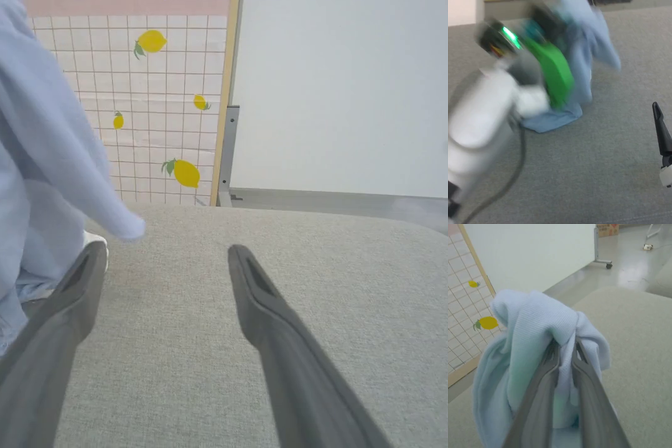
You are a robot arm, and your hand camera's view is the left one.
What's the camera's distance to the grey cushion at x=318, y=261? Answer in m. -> 0.382 m
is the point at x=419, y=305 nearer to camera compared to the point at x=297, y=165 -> Yes
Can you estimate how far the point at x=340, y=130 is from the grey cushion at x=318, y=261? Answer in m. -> 0.830 m
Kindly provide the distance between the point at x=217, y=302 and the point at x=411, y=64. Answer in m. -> 1.033 m
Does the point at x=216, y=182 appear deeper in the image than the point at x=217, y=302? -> Yes
